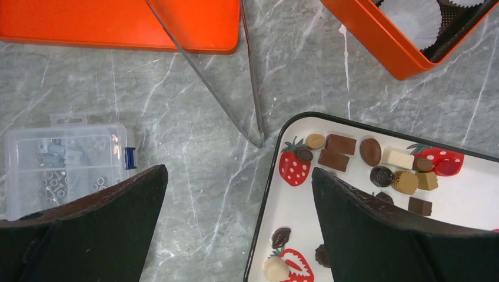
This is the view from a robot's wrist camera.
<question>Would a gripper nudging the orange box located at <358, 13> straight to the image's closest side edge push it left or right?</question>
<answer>Right</answer>
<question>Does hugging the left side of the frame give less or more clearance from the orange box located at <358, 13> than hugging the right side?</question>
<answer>More</answer>
